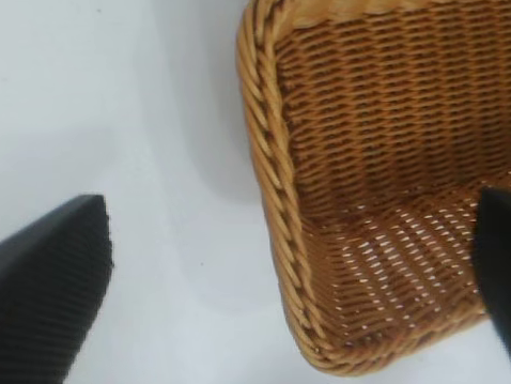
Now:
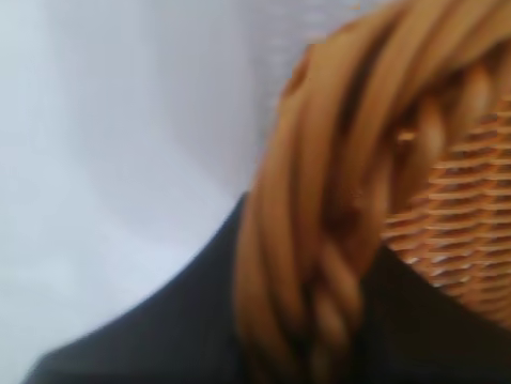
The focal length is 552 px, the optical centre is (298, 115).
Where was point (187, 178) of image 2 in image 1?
[203, 159]
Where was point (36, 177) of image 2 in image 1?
[112, 155]
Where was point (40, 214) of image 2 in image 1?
[111, 181]
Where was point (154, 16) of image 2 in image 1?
[189, 56]
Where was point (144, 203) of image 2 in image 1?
[176, 176]
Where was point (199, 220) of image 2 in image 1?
[209, 189]
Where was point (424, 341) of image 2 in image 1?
on the gripper
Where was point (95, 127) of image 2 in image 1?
[150, 123]
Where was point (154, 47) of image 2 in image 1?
[188, 74]
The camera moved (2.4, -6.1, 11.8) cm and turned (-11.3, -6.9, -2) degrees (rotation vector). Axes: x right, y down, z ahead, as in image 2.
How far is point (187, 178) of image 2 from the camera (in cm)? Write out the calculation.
In image 1: (203, 159)
Lens distortion: small
With the camera's turn undone = (203, 159) rotated by (11.3, 6.9, 2) degrees = (271, 48)
Shift in y = 48 - 178 = -130 px
Pixels from centre = 48 - 115 = -67 px
Depth = (focal length * move down - pixels from centre * move ahead) / shift = (552 * (-6.1) - (-67) * 11.8) / (-130) = (-3367.2 - (-790.6)) / (-130) = -2576.6 / (-130) = 19.8 cm
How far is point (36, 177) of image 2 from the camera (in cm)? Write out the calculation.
In image 1: (112, 155)
Lens distortion: small
With the camera's turn undone = (112, 155) rotated by (11.3, 6.9, 2) degrees = (183, 41)
Shift in x = 183 - 36 = 147 px
Pixels from centre = 183 - 298 = -115 px
Depth = (focal length * move right - pixels from centre * move ahead) / shift = (552 * 2.4 - (-115) * 11.8) / 147 = (1324.8 - (-1357)) / 147 = 2681.8 / 147 = 18.2 cm
